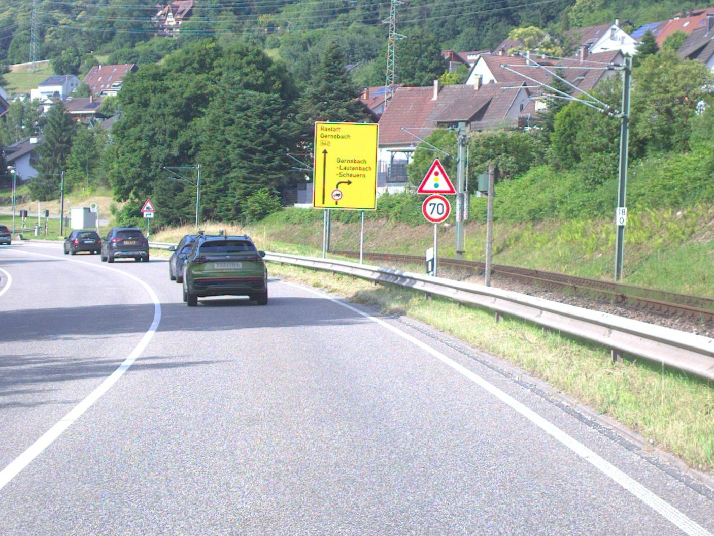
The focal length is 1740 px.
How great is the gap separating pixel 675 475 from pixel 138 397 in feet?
20.6

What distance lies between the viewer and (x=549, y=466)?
10967 mm

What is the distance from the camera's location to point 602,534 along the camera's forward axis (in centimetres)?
845

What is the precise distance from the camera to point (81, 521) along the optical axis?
8.94 metres

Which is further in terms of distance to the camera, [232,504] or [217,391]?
[217,391]

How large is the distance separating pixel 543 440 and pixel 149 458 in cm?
281

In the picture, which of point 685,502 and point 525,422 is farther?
point 525,422

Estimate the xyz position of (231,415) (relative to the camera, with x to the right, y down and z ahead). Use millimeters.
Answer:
(-1005, 1172, 13942)

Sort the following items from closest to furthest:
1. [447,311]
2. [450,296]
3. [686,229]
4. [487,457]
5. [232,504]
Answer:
[232,504]
[487,457]
[447,311]
[450,296]
[686,229]

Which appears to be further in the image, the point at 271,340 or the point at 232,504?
the point at 271,340

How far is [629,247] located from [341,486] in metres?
60.4

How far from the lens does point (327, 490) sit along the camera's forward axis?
996 cm

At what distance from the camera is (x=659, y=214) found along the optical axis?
7322 cm

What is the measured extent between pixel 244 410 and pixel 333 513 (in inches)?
206

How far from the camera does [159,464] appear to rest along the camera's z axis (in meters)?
11.1

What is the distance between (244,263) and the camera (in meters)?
35.9

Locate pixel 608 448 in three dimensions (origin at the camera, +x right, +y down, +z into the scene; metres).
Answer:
(1.70, 1.21, 11.79)

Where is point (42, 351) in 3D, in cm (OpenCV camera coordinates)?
(-388, 102, 2141)

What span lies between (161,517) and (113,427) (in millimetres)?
4140

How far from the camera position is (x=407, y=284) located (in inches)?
1410

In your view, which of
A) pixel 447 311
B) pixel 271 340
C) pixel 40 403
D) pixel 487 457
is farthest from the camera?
pixel 447 311

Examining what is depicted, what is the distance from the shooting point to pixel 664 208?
7212 centimetres

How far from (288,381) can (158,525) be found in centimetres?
806
